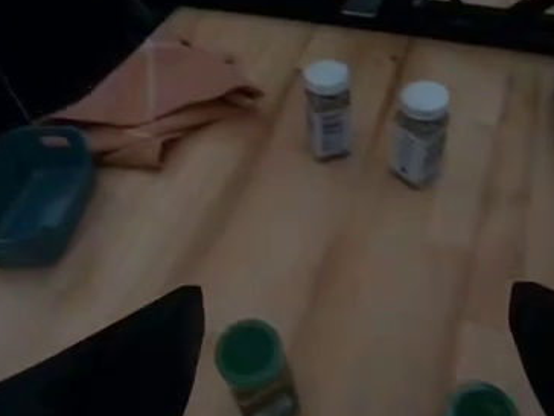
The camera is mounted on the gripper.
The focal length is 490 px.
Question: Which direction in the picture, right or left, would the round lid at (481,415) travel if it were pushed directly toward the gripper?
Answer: left

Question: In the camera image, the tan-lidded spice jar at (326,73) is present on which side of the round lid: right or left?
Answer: left

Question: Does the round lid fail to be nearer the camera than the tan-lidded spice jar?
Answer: no

